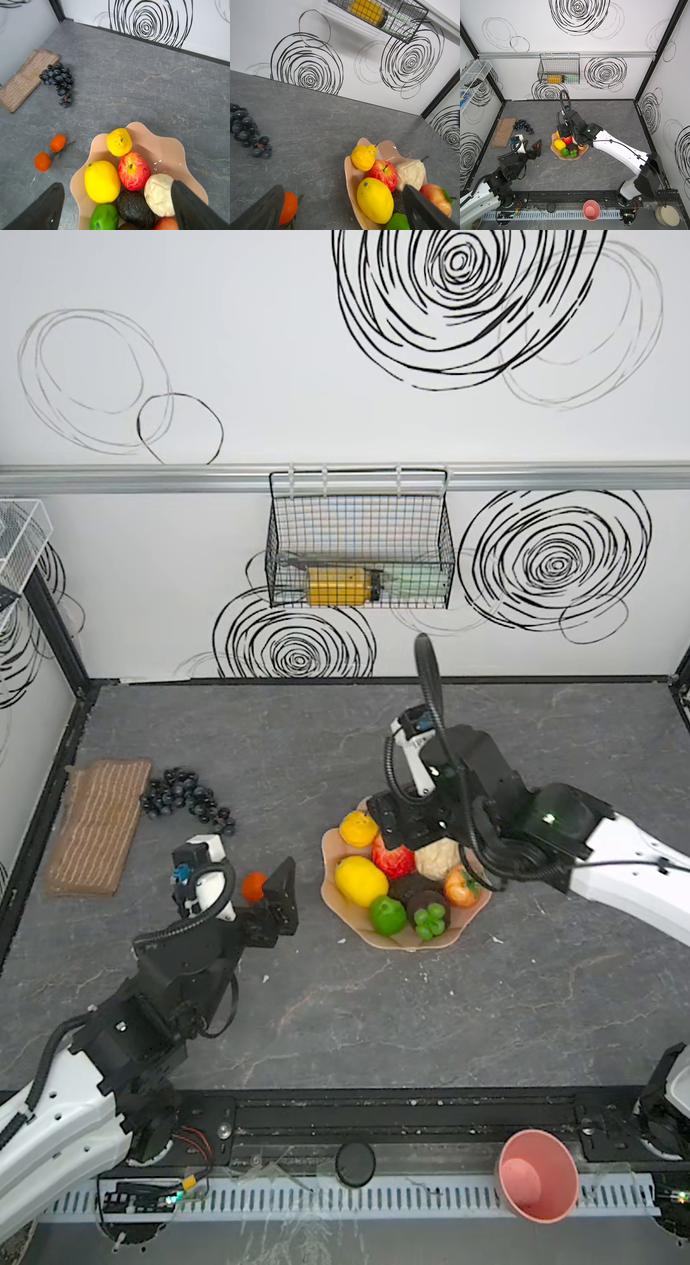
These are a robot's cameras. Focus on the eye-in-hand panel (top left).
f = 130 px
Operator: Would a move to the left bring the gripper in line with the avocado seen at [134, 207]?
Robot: no
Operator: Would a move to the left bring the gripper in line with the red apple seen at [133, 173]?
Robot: no
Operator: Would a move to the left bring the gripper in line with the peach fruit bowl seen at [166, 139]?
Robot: no
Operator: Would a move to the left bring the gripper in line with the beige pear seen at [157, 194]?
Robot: no
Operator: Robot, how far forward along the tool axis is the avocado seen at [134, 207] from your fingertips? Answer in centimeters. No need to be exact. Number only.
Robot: 8
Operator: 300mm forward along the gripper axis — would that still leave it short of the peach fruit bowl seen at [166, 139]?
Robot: no
